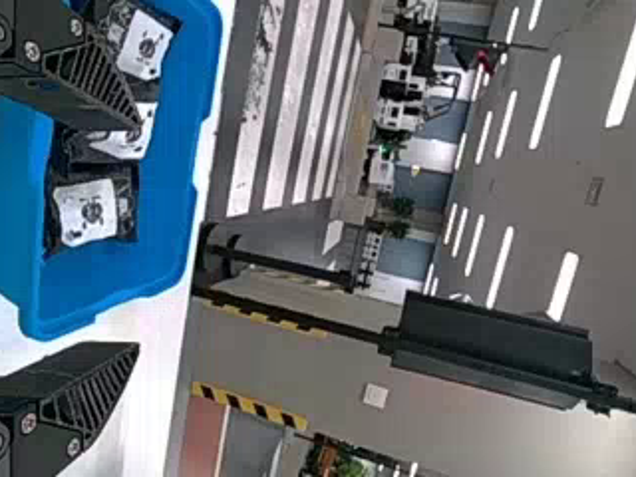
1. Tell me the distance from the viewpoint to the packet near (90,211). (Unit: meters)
about 0.400m
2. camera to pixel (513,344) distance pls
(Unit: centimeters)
about 171.7cm
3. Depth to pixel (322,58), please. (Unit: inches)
about 166.8in
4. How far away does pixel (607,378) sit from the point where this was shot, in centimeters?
about 272.3cm
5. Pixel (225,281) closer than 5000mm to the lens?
yes
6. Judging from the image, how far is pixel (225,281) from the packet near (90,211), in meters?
about 2.645m
